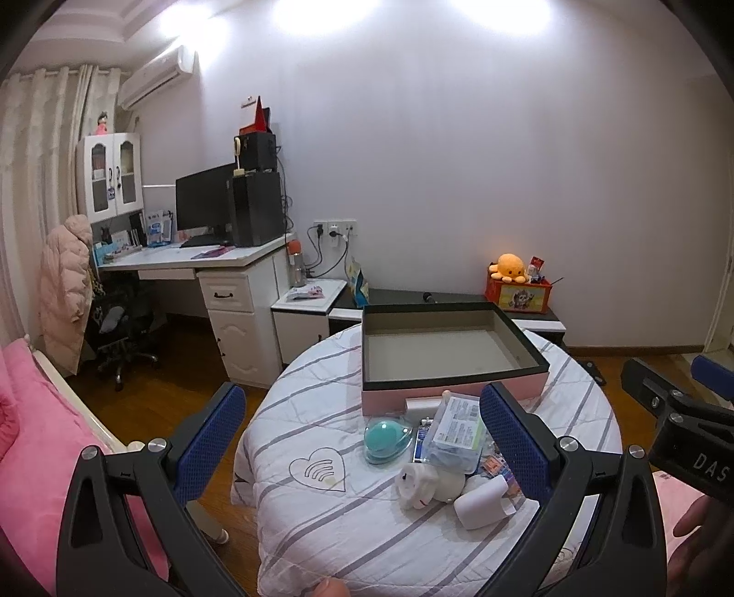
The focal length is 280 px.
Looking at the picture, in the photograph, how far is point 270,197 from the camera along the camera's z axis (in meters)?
1.342

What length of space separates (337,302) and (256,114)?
1064 millimetres

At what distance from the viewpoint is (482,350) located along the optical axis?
48.2cm

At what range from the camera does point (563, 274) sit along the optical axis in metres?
1.336

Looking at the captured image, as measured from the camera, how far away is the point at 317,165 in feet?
4.615

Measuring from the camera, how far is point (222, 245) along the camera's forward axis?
1.388 m

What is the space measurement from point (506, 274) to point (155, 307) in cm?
263.6

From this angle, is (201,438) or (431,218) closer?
(201,438)

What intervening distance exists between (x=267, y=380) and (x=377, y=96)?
1598mm

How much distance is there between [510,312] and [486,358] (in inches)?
38.17

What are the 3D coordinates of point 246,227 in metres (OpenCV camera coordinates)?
(-0.558, -0.365, 1.271)

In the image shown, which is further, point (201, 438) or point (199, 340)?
point (199, 340)

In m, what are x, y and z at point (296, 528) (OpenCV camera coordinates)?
(-0.064, 0.227, 0.211)

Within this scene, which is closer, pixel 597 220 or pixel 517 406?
pixel 517 406

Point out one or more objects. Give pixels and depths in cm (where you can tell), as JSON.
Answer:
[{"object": "white toy", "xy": [427, 487], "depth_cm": 22.1}, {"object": "white desk", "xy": [220, 262], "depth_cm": 113.9}, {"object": "round table", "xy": [321, 528], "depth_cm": 21.1}, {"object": "clear shell", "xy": [384, 441]}, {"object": "label", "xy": [454, 432], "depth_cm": 24.7}, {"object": "pink bed", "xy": [32, 436]}]

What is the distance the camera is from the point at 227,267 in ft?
3.785

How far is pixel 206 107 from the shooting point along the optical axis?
135.7cm

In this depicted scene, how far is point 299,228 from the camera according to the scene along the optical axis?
1.571 m
